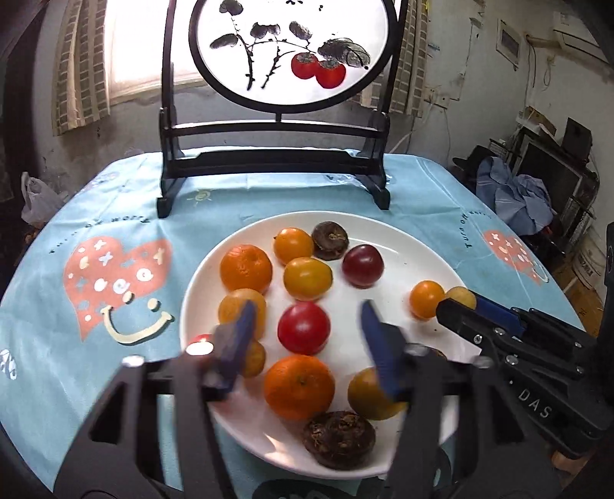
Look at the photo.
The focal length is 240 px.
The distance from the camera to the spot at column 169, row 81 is 0.231 m.
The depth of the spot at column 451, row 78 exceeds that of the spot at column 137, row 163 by 0.386 m.
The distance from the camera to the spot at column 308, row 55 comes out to 0.253 m.
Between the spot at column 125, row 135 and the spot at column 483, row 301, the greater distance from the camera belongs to the spot at column 125, row 135.
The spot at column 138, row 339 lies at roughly 0.149 m from the camera.
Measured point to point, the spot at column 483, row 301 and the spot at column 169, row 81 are 0.432 m apart.
